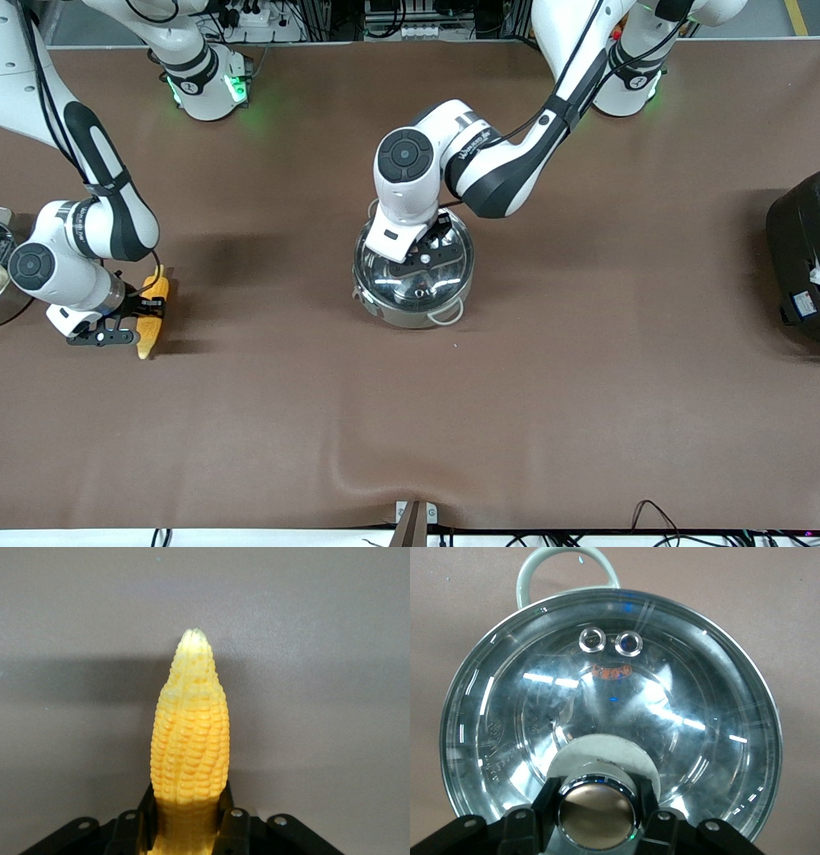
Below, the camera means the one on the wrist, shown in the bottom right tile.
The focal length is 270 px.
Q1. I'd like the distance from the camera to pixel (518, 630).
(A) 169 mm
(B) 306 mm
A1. A

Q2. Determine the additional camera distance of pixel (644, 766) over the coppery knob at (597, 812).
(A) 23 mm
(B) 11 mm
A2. A

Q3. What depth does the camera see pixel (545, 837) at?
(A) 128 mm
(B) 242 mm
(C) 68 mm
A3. A

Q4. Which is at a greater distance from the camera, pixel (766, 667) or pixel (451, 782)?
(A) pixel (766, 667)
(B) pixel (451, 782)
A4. A

